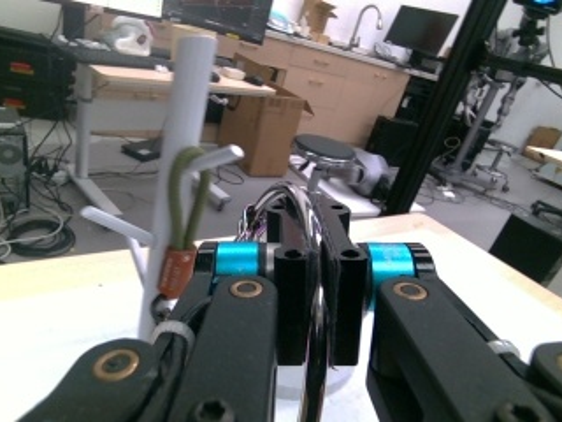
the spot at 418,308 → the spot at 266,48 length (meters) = 2.88
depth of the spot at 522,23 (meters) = 1.18
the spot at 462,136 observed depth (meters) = 3.65
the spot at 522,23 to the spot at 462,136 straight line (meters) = 2.66
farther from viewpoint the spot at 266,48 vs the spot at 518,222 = spot at 266,48
